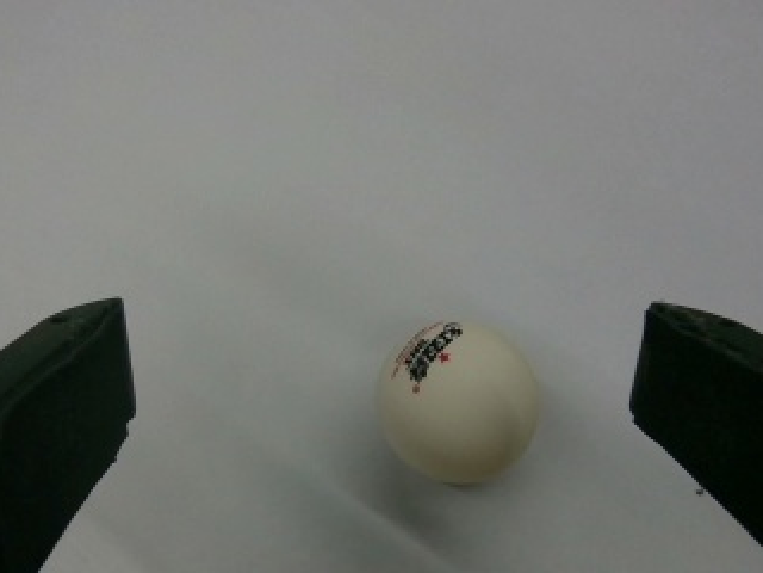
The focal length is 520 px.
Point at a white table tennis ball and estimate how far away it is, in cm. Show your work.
Location: (456, 385)
Edges: (402, 347), (515, 460)
Size in the image = √((515 − 402)² + (460 − 347)²) = 160 px
True size ≈ 3.6 cm
Depth = focal length × true size / size in the image = 520 × 3.6 / 160 = 11.7 cm
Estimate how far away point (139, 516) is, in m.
0.133
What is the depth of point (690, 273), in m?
0.178
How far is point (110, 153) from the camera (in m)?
0.194
